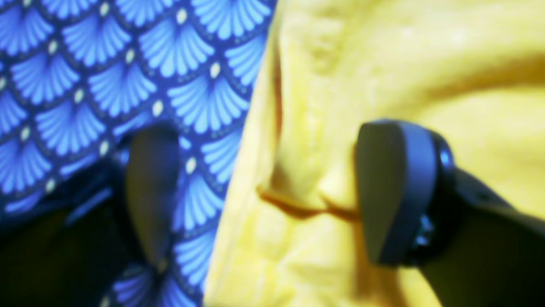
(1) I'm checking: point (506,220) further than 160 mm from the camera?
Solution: No
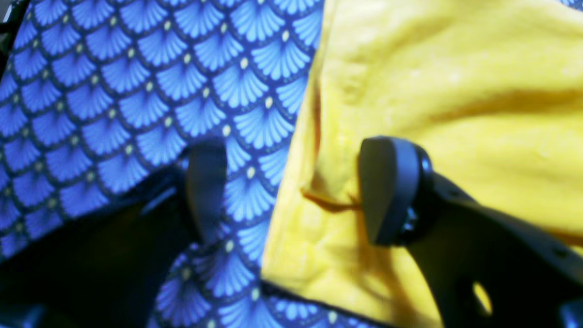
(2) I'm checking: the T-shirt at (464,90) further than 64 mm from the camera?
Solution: Yes
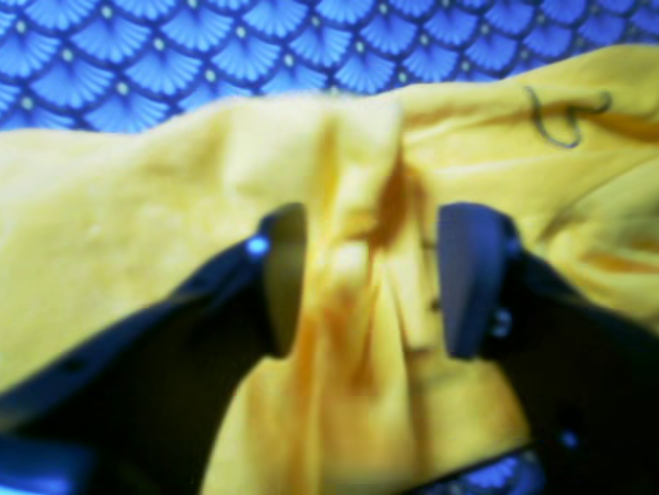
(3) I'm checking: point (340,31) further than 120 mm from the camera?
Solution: Yes
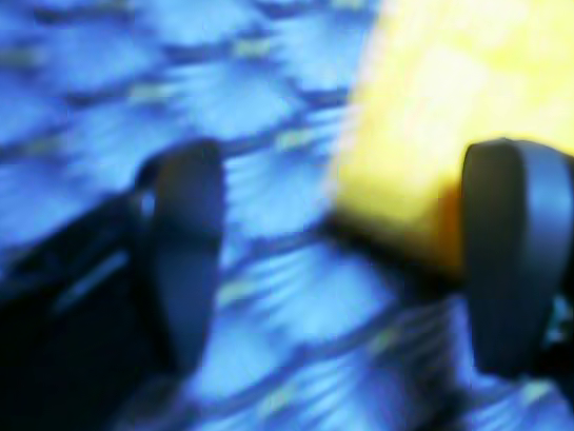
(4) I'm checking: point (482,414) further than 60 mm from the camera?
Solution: Yes
